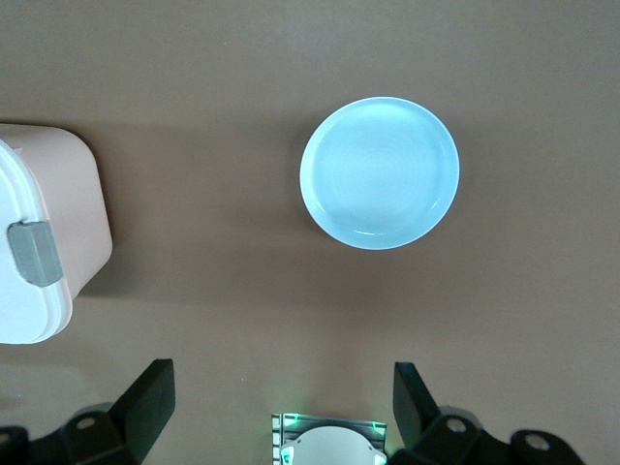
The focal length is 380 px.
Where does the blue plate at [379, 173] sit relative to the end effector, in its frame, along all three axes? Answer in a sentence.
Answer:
In gripper coordinates, the offset from the fingertips to the blue plate at [379, 173] is 94 millimetres right, 98 millimetres up and 300 millimetres forward.
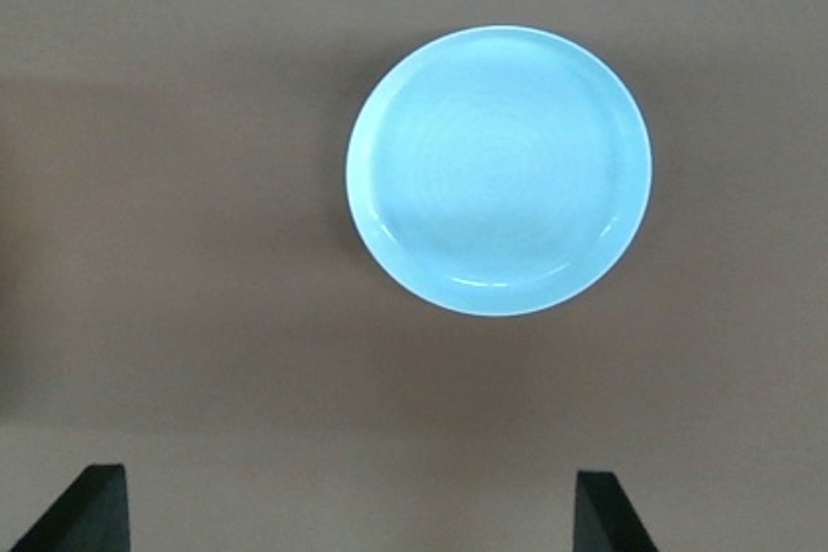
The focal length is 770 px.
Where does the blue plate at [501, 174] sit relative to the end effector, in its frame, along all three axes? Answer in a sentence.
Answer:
In gripper coordinates, the offset from the fingertips to the blue plate at [501, 174] is 72 millimetres right, 45 millimetres up and 321 millimetres forward.
